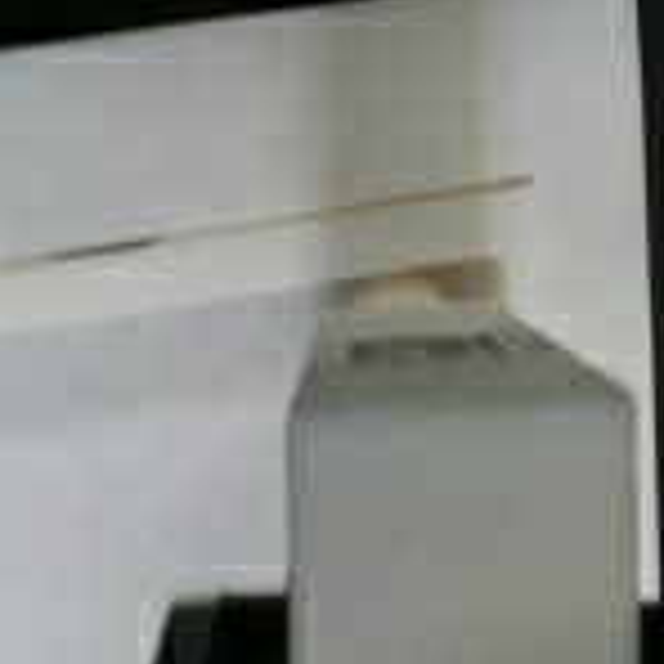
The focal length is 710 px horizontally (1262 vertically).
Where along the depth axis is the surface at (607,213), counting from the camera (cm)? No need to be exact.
13 centimeters
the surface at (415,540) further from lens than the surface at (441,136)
nope
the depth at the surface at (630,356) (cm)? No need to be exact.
13 centimeters
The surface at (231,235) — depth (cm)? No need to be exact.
13 centimeters
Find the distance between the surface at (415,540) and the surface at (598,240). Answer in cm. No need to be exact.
8 centimeters
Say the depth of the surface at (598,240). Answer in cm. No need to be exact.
13 centimeters
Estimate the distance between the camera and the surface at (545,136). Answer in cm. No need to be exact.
13 centimeters
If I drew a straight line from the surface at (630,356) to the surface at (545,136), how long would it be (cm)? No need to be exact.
3 centimeters
